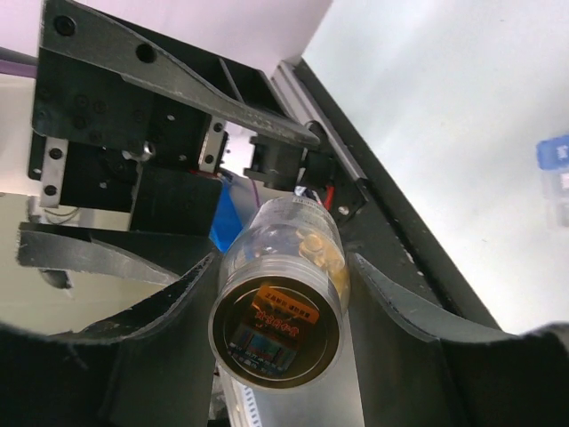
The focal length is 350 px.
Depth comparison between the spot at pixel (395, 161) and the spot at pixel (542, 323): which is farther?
the spot at pixel (395, 161)
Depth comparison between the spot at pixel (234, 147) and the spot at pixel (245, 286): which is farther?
the spot at pixel (234, 147)
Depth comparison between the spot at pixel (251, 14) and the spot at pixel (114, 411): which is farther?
the spot at pixel (251, 14)
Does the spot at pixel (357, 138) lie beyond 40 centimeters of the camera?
yes
